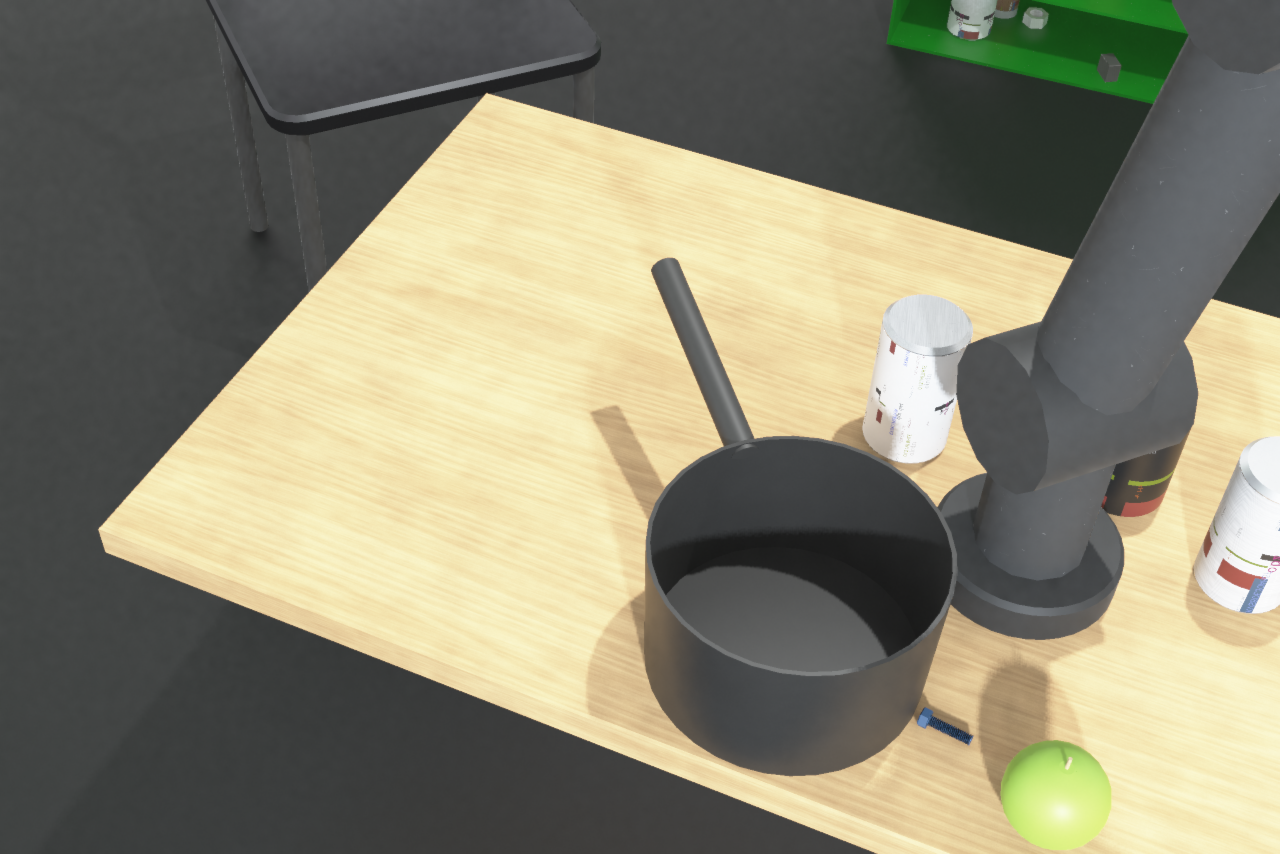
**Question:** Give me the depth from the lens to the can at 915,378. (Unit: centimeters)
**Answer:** 118.8

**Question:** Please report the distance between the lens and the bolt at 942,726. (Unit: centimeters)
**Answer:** 107.9

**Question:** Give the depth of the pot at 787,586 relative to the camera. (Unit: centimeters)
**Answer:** 116.4

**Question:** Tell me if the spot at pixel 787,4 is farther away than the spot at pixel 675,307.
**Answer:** yes

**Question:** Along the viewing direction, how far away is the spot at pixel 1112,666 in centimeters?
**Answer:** 112.9

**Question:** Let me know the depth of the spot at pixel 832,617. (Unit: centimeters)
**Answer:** 114.5

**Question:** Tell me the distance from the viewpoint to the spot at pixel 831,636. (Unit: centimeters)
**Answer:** 113.4

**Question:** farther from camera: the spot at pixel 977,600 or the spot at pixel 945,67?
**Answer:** spot at pixel 945,67

